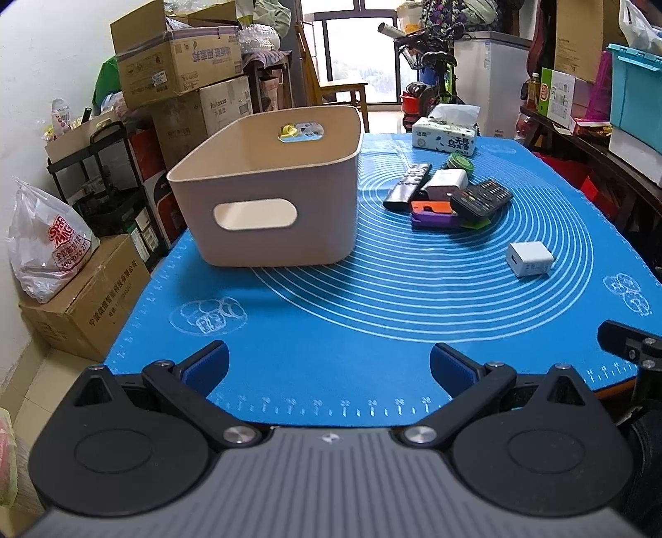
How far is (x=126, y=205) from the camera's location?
0.934 meters

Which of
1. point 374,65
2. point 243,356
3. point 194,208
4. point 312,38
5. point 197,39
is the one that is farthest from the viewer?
point 374,65

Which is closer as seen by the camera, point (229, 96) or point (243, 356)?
point (243, 356)

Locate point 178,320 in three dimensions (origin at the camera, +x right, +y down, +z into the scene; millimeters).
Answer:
(-155, 50, 282)

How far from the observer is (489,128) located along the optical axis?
135.6cm

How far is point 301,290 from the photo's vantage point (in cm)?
30.4

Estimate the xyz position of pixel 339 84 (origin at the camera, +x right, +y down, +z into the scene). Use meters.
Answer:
(0.051, -1.273, 1.829)

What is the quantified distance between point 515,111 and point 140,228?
1827mm

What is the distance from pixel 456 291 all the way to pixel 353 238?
120 millimetres

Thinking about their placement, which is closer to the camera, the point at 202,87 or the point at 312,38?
the point at 202,87

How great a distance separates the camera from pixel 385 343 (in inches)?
9.72

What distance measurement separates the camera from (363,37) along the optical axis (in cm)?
249.9

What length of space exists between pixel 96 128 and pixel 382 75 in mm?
2904

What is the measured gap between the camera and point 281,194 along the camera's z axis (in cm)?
25.9

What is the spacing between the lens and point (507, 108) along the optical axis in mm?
1232

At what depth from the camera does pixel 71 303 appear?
64.8cm

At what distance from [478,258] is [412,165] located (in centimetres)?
24.6

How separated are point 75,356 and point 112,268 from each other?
0.359 metres

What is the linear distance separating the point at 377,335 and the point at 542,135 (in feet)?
4.541

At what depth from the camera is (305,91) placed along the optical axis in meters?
1.998

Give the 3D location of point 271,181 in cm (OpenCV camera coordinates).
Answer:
(-5.0, -7.6, 24.9)

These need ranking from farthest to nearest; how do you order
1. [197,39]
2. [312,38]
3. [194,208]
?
[312,38] > [197,39] > [194,208]

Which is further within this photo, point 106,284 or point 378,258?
point 106,284
